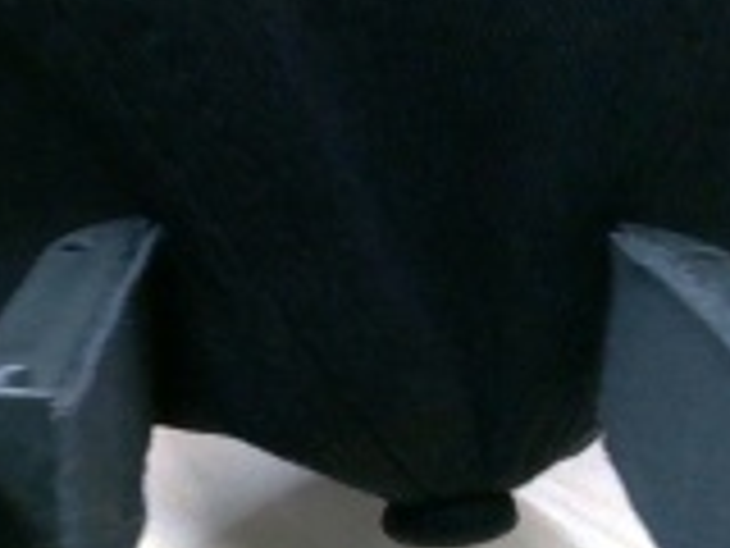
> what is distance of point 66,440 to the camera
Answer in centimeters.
6.8 centimeters.
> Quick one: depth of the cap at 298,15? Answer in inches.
4.1 inches.
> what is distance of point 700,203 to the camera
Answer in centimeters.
11.5 centimeters.
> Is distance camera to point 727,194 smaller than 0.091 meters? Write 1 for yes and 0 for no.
0
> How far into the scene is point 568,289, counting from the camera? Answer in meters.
0.111 meters.
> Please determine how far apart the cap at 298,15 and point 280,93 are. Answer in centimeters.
0.9 centimeters.
